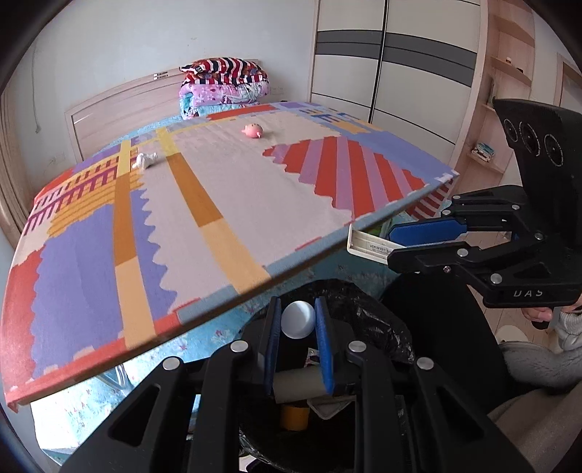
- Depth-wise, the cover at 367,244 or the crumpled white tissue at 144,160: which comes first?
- The cover is nearer.
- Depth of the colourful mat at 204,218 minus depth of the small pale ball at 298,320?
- 7.7 centimetres farther.
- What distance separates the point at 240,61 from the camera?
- Approximately 121.7 centimetres.
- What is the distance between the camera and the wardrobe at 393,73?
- Its depth is about 128.3 centimetres.
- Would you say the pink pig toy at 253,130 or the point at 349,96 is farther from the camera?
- That would be the point at 349,96.
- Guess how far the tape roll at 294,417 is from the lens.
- Maybe 26.8 centimetres.
